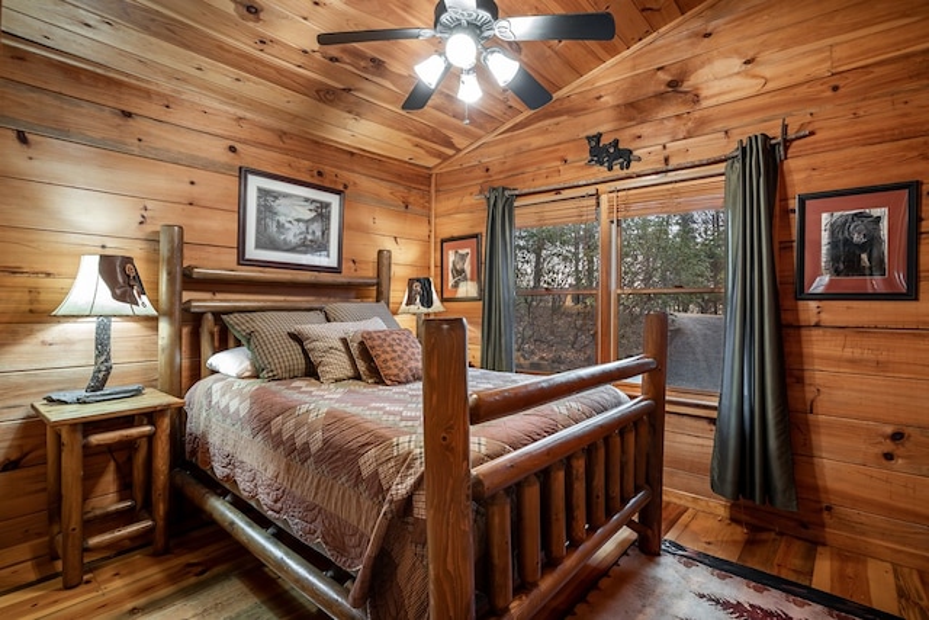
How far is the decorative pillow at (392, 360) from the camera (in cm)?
233.6
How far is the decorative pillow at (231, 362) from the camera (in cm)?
239.1
